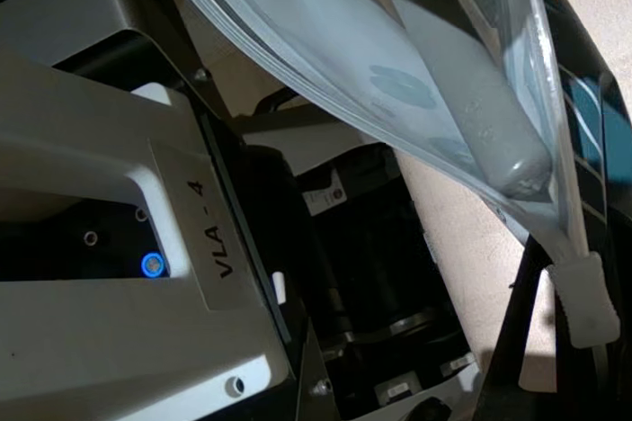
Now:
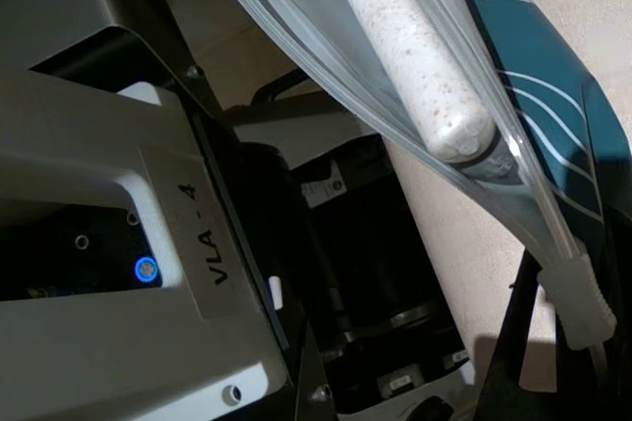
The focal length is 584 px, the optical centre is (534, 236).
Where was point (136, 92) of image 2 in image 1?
[148, 92]
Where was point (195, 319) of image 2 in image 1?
[201, 309]
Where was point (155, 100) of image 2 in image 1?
[166, 100]
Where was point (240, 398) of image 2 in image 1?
[243, 391]
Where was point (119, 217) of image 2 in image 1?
[128, 213]
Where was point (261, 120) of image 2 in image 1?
[264, 129]
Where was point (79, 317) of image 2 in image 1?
[91, 300]
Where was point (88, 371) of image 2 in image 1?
[99, 351]
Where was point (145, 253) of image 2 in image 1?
[152, 248]
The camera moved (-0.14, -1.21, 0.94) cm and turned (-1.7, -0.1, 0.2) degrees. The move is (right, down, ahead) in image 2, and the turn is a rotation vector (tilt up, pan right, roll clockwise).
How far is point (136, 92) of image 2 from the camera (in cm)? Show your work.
Match in image 1: (148, 92)
Lens distortion: small
Without the rotation = (148, 92) rotated by (1.7, 0.1, -0.2) degrees = (146, 75)
Shift in y = 75 - 92 = -17 px
Pixels from centre = 75 - 236 = -161 px
Depth = (focal length * move down - pixels from centre * move ahead) / shift = (584 * (-1.21) - (-161) * 0.94) / (-17) = (-706.64 - (-151.34)) / (-17) = -555.3 / (-17) = 32.7 cm
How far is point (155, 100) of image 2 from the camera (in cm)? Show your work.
Match in image 1: (166, 100)
Lens distortion: small
Without the rotation = (166, 100) rotated by (1.7, 0.1, -0.2) degrees = (164, 83)
Shift in y = 83 - 100 = -17 px
Pixels from centre = 83 - 236 = -153 px
Depth = (focal length * move down - pixels from centre * move ahead) / shift = (584 * (-1.21) - (-153) * 0.94) / (-17) = (-706.64 - (-143.82)) / (-17) = -562.82 / (-17) = 33.1 cm
